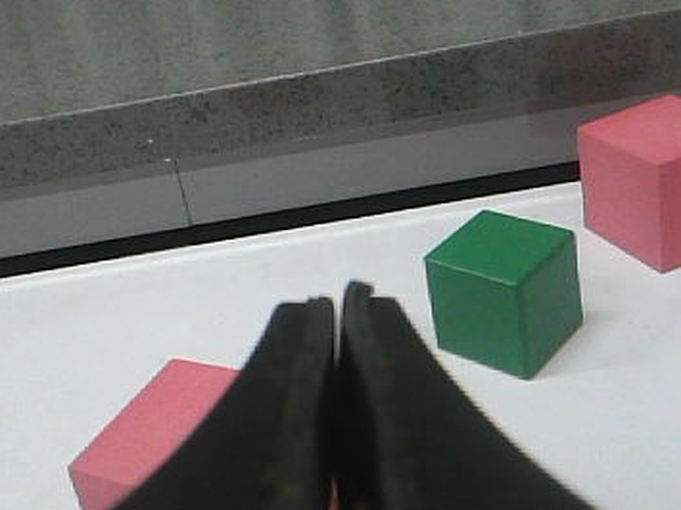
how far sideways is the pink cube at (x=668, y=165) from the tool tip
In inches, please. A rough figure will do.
Right 6 inches.
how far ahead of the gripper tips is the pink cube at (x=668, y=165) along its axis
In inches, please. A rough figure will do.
12 inches.
